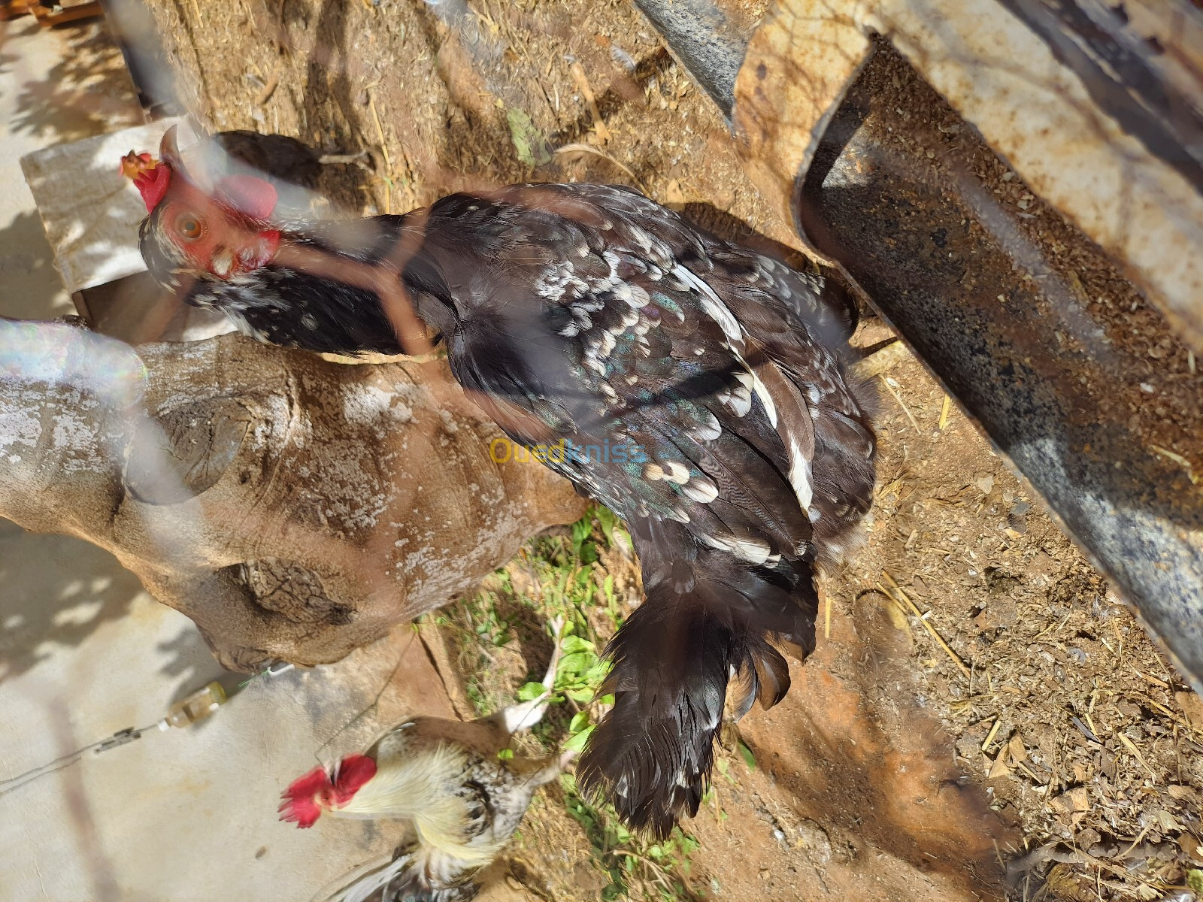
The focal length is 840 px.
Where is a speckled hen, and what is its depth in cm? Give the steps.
Location: (607, 413)
Endpoints: (168, 148), (817, 605)
Size in pixels = √((817 − 168)² + (605 − 148)²) = 794 px
Real size ≈ 38.0 cm
Distance from the camera = focal length × real size ÷ size in pixels = 840 × 38.0 ÷ 794 = 40.2 cm
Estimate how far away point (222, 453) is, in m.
0.418
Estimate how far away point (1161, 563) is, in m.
0.296
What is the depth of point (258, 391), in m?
0.434
